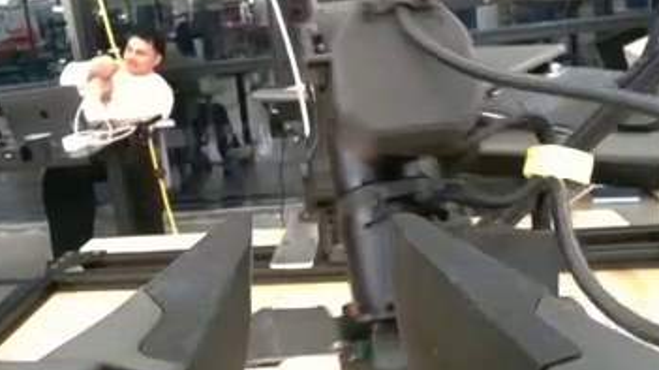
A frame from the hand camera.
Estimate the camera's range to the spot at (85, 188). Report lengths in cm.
The spot at (85, 188) sits about 232 cm away.
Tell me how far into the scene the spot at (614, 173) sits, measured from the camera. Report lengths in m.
I'd estimate 0.89 m.
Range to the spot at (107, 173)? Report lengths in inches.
The spot at (107, 173) sits about 91 in away.
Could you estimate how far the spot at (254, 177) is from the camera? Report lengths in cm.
361 cm from the camera.
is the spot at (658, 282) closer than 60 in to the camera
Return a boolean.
True
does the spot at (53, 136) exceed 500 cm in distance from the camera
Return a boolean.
False
